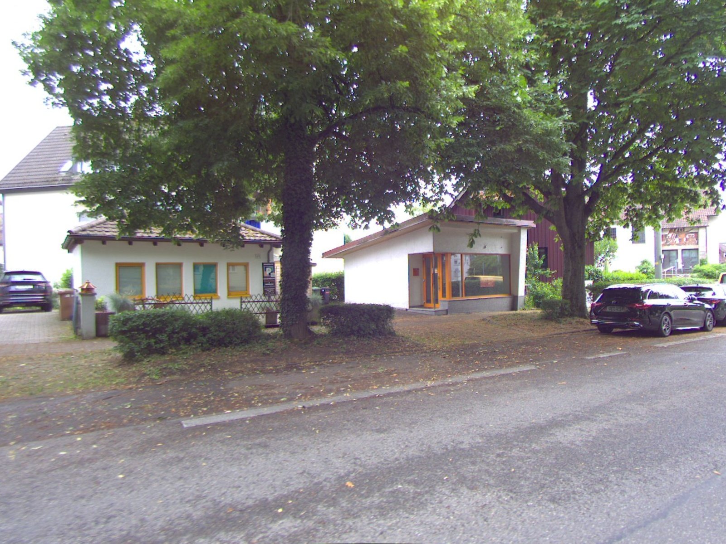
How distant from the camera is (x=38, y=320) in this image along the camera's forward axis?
42.4 feet

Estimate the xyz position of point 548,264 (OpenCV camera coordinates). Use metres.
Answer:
(10.68, -0.41, 25.45)

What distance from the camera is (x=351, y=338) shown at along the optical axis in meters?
9.59

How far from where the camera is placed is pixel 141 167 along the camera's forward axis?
332 inches

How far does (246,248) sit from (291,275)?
7.77m

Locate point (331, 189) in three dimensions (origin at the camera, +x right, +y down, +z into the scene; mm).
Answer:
(-899, -2290, 13013)

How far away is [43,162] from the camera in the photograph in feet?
89.4

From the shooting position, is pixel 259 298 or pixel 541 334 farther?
pixel 259 298

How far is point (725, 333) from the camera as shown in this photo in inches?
453

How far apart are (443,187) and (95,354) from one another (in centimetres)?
955

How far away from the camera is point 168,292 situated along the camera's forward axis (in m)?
13.8

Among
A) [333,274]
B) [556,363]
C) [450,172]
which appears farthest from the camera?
[333,274]

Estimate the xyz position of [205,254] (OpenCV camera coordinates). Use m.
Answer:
(-5.41, -0.59, 15.54)

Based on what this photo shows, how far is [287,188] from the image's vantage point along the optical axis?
29.8 feet

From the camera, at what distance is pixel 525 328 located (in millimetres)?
12805

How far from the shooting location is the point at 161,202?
9.60m

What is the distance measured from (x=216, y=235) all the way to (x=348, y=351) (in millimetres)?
3387

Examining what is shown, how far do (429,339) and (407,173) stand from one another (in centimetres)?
408

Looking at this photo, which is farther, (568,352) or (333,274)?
(333,274)

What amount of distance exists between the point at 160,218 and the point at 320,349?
4347 millimetres

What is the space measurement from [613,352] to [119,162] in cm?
997

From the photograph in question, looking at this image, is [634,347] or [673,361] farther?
[634,347]

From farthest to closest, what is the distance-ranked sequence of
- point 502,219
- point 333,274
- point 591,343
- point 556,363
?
point 333,274 → point 502,219 → point 591,343 → point 556,363
